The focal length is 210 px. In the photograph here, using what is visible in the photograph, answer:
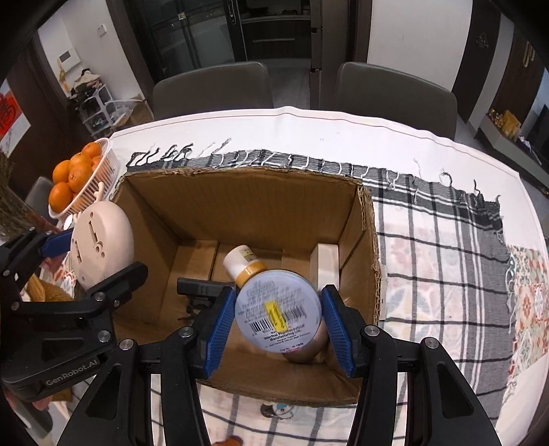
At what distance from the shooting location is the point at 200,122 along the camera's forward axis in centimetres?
45.0

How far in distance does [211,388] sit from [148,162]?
470 millimetres

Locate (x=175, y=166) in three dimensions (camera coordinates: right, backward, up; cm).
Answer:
(-21.0, -38.2, 14.3)

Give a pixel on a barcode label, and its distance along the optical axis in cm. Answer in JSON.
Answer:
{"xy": [278, 309], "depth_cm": 11.0}

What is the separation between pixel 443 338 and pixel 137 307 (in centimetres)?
40.6

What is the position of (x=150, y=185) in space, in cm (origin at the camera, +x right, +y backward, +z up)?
(-12.7, -17.9, 5.1)

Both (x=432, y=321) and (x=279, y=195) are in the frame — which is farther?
(x=432, y=321)

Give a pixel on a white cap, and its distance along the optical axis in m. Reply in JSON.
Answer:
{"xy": [244, 262], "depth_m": 0.232}

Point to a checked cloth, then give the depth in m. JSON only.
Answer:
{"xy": [443, 247], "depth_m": 0.261}

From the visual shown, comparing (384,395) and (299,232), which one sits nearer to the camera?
(384,395)

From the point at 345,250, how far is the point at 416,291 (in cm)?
15.0

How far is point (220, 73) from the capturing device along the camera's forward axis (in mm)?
404

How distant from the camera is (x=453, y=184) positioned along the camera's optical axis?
314mm

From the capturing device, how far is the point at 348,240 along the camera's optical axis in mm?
182

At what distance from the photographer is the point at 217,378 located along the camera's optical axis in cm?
10.0

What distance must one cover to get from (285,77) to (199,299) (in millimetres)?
2631

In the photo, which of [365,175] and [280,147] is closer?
[365,175]

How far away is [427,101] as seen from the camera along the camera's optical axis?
0.368m

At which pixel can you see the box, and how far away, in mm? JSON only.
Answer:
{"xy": [240, 202], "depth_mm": 190}

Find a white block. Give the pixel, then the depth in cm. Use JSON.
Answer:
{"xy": [326, 266], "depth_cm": 21.3}

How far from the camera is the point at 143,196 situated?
0.199 metres

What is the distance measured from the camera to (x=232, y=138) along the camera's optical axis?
0.403 meters
